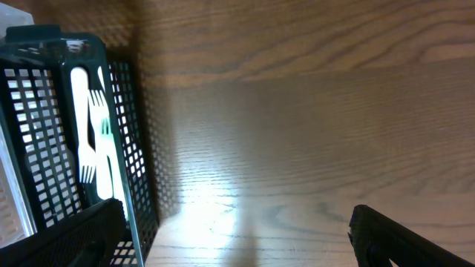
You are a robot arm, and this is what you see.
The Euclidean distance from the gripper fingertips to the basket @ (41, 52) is 29.9cm.
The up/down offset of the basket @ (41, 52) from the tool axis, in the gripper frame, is 4.2cm up.
